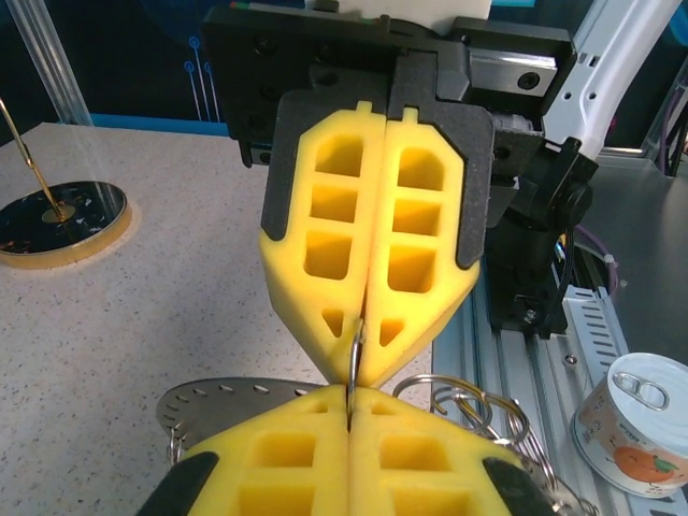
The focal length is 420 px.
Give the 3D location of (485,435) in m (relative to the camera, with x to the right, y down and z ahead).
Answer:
(0.107, 0.135, 0.314)

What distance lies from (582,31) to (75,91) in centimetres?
82.8

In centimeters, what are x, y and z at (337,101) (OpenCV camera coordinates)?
(-0.2, -3.8, 10.2)

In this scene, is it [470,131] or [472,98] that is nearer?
[470,131]

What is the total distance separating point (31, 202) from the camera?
519mm

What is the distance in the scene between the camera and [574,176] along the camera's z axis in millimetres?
352

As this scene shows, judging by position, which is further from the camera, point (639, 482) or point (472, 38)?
point (639, 482)

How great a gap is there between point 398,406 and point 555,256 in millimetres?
459

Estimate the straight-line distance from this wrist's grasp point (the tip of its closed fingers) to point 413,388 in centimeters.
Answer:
27.2

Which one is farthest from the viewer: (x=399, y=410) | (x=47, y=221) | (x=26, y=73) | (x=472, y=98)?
(x=26, y=73)

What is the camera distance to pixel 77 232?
477 millimetres

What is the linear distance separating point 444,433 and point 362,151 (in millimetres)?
62

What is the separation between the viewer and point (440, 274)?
0.303 feet

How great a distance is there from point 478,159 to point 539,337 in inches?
13.45

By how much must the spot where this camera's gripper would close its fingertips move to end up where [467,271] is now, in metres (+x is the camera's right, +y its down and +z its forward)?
(0.026, -0.031, 0.000)

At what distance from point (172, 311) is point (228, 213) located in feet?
0.553

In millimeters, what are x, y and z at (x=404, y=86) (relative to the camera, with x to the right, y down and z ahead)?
(15, -41, 101)

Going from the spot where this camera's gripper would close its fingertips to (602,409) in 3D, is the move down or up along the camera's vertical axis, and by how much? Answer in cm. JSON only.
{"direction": "down", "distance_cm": 6.9}

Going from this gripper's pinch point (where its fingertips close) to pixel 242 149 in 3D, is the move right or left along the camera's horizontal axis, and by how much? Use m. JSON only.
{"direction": "left", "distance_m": 0.038}

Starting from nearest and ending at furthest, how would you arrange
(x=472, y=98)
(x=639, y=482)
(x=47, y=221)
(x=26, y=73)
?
(x=472, y=98) → (x=639, y=482) → (x=47, y=221) → (x=26, y=73)

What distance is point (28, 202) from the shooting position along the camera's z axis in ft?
1.704

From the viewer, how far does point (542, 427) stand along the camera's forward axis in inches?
12.74

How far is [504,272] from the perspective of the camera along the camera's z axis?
1.440ft

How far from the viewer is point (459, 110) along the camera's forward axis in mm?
100

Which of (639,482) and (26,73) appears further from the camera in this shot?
(26,73)

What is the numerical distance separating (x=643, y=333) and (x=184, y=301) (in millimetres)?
448

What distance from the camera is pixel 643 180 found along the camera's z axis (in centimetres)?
60.5
